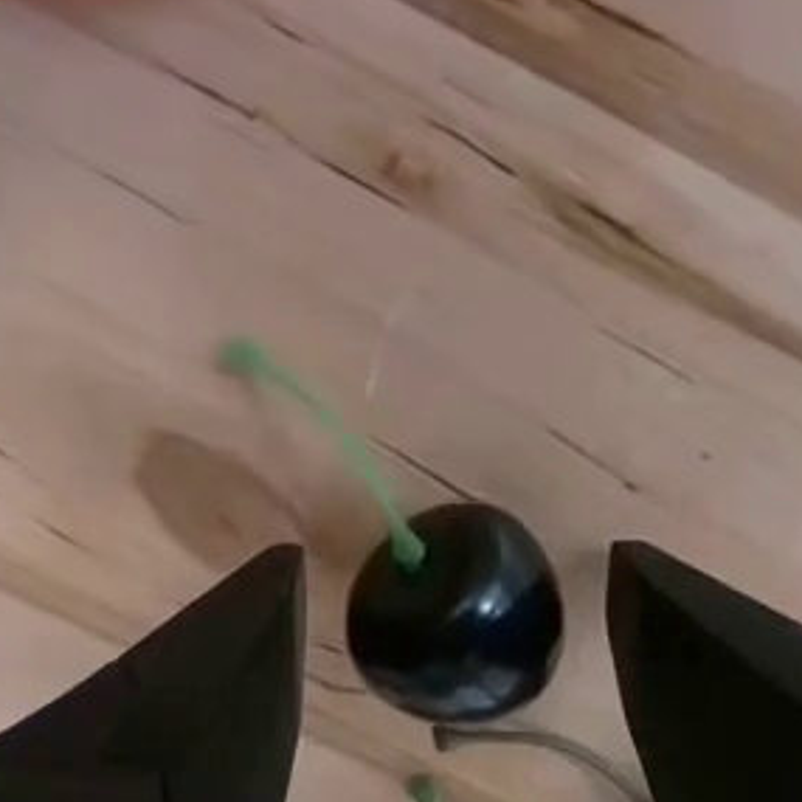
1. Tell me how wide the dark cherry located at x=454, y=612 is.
2.5 centimetres
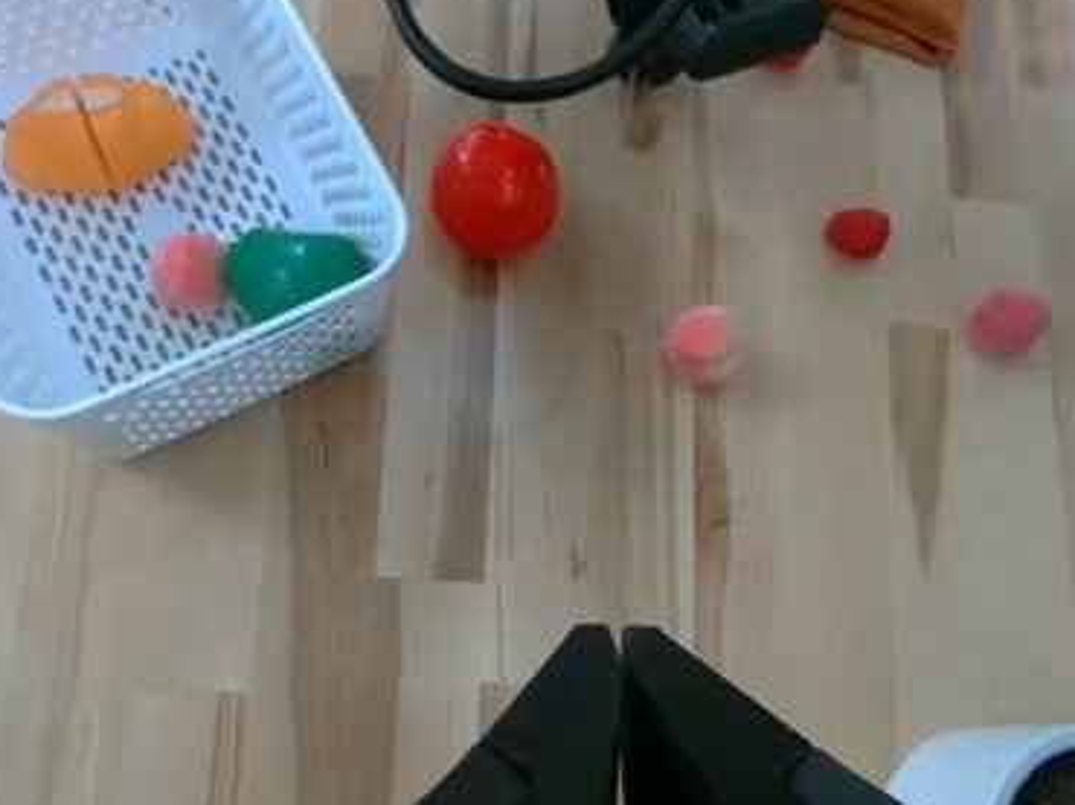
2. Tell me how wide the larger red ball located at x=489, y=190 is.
5.3 centimetres
